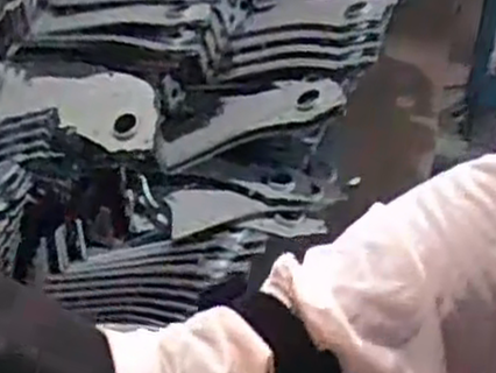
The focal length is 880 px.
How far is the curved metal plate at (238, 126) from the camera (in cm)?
80.8
